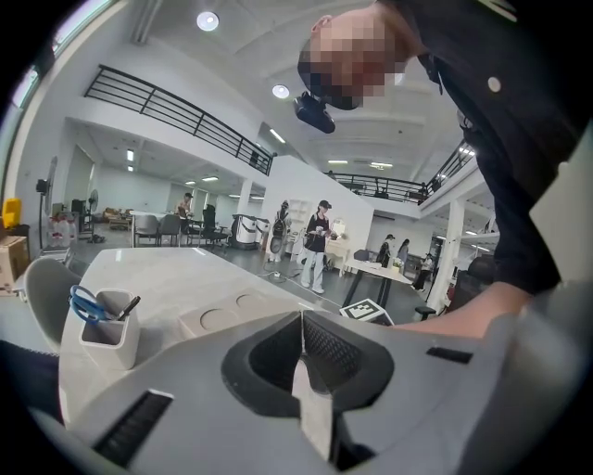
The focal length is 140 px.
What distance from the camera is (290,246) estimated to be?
4691mm

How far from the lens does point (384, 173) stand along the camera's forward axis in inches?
277.16

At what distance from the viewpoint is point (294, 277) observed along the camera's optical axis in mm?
2852

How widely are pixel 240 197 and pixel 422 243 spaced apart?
7.07 metres

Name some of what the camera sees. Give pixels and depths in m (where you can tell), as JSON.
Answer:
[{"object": "pen holder", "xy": [107, 327]}, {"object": "box", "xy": [222, 319], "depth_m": 0.277}]

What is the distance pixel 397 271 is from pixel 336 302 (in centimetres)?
108.4

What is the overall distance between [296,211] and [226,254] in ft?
8.16

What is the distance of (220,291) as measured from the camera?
439mm

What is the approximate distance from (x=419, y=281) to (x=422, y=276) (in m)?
0.23

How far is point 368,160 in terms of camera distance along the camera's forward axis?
658.7 centimetres

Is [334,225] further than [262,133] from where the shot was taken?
No

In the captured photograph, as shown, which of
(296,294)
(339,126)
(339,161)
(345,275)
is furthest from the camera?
(339,161)

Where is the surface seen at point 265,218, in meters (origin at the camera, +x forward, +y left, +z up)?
(5.042, 1.166, 0.776)

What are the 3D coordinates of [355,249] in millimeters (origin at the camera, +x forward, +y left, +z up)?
(3728, -1640, -272)

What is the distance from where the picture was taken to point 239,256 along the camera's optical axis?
3446 millimetres

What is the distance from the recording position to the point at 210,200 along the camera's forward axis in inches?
285.49

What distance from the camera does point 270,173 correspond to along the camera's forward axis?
16.597 ft

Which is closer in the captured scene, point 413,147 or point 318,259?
point 318,259
